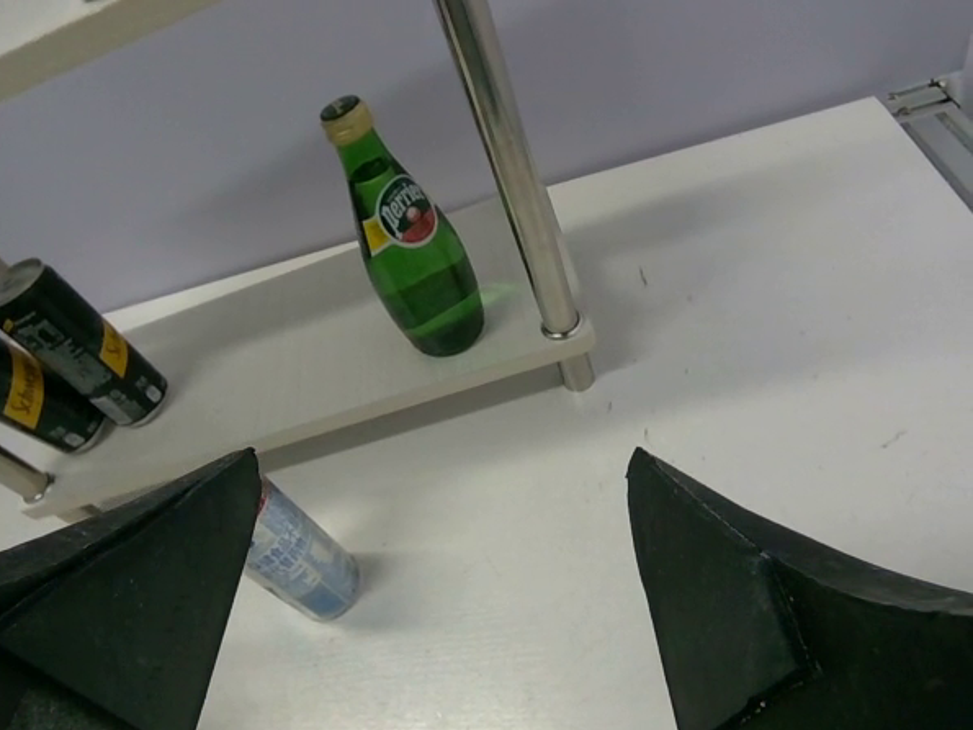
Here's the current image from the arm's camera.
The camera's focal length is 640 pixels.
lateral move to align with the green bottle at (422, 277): Left: 2.3 cm
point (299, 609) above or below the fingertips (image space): Below
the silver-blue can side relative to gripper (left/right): Left
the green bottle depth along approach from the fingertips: 24.2 cm
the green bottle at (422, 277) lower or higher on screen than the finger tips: Higher
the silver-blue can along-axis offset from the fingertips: 8.8 cm
